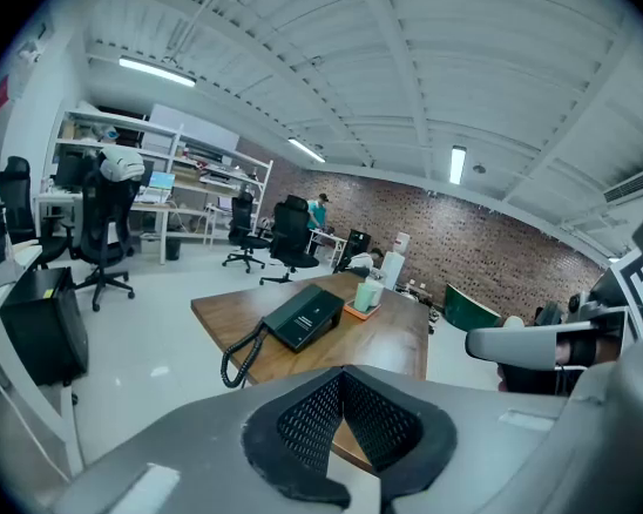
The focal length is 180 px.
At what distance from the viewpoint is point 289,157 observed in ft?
14.95

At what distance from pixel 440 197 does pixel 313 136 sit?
10.166 feet

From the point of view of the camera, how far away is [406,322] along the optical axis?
64.3 cm

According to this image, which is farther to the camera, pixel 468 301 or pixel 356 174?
pixel 356 174

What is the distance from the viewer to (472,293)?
2.68 metres

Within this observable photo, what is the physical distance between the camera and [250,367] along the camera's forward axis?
282 mm

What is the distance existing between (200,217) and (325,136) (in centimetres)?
305.5

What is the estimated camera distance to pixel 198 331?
1.14 meters

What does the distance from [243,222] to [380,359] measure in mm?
2663

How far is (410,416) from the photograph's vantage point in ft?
0.17

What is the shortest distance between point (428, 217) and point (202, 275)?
13.124 ft

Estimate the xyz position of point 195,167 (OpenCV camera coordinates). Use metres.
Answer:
(-2.131, -1.526, 2.523)

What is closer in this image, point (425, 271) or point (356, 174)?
point (425, 271)

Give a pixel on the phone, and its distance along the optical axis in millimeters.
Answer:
[300, 317], 409 millimeters

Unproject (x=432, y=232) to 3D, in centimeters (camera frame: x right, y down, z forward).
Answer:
(223.8, -52.1, 318.6)

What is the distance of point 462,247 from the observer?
283.0 cm

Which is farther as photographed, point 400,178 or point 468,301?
point 400,178

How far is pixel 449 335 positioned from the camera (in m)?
2.09
